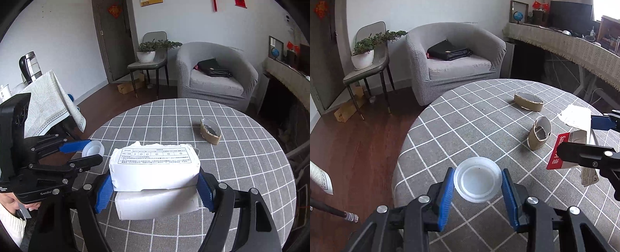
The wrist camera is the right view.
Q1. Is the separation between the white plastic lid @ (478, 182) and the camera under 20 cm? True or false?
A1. True

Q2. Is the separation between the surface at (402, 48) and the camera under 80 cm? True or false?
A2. False

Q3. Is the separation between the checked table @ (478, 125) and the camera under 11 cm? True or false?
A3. False

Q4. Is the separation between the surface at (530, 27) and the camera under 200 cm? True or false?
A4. True

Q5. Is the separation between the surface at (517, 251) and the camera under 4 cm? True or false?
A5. False

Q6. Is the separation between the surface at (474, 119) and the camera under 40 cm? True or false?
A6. True

